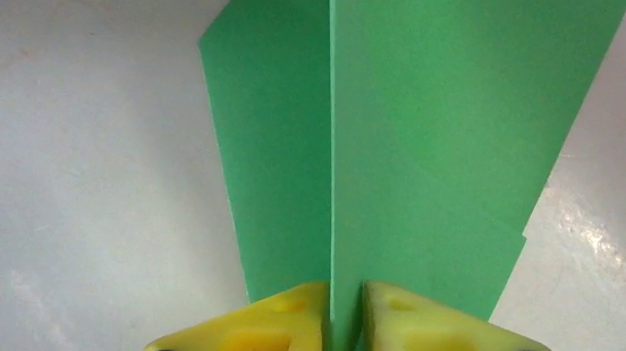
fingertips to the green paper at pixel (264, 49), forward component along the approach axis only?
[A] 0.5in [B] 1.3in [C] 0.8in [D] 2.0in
D
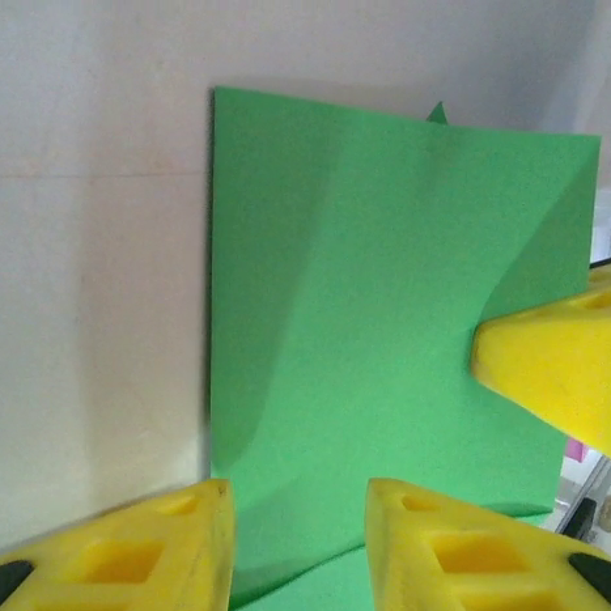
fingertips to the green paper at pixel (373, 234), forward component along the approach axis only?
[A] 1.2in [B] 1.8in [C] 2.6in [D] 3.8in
A
